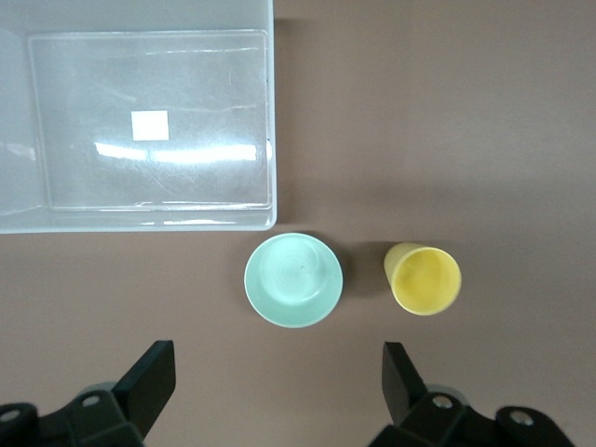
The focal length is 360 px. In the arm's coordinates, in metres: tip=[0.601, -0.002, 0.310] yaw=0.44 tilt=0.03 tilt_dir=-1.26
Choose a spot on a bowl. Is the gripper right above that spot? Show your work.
Bowl: at (292, 279)
Going straight down, the gripper lands at: (294, 246)
Error right in the picture ≈ -0.003 m
Error up in the picture ≈ -0.045 m
Picture right, in the arm's axes = (cos(yaw), sin(yaw)) = (cos(0.44), sin(0.44)) = (0.905, 0.426)
Picture up, in the arm's axes = (-sin(yaw), cos(yaw)) = (-0.426, 0.905)
Move = error right × picture right + error up × picture up = -0.003 × (0.905, 0.426) + (-0.045) × (-0.426, 0.905) = (0.016, -0.042) m
New position = tip + move = (0.601, -0.002) + (0.016, -0.042) = (0.617, -0.044) m
Length of the move = √(0.016² + (-0.042)²) = 0.045 m
Lined up (within 0.02 m)? 0.045 ≥ 0.02, so no
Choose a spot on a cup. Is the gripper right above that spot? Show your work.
Cup: at (423, 277)
Going straight down, the gripper lands at: (294, 246)
Error right in the picture ≈ 0.162 m
Error up in the picture ≈ -0.040 m
Picture right, in the arm's axes = (cos(yaw), sin(yaw)) = (cos(0.44), sin(0.44)) = (0.905, 0.426)
Picture up, in the arm's axes = (-sin(yaw), cos(yaw)) = (-0.426, 0.905)
Move = error right × picture right + error up × picture up = 0.162 × (0.905, 0.426) + (-0.040) × (-0.426, 0.905) = (0.164, 0.033) m
New position = tip + move = (0.601, -0.002) + (0.164, 0.033) = (0.765, 0.031) m
Length of the move = √(0.164² + 0.033²) = 0.167 m
Lined up (within 0.02 m)? 0.167 ≥ 0.02, so no
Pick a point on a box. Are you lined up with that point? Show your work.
Box: at (150, 185)
Going straight down, the gripper lands at: (294, 246)
Error right in the picture ≈ -0.182 m
Error up in the picture ≈ 0.082 m
Picture right, in the arm's axes = (cos(yaw), sin(yaw)) = (cos(0.44), sin(0.44)) = (0.905, 0.426)
Picture up, in the arm's axes = (-sin(yaw), cos(yaw)) = (-0.426, 0.905)
Move = error right × picture right + error up × picture up = -0.182 × (0.905, 0.426) + 0.082 × (-0.426, 0.905) = (-0.200, -0.003) m
New position = tip + move = (0.601, -0.002) + (-0.200, -0.003) = (0.401, -0.005) m
Length of the move = √((-0.200)² + (-0.003)²) = 0.200 m
Lined up (within 0.02 m)? 0.200 ≥ 0.02, so no
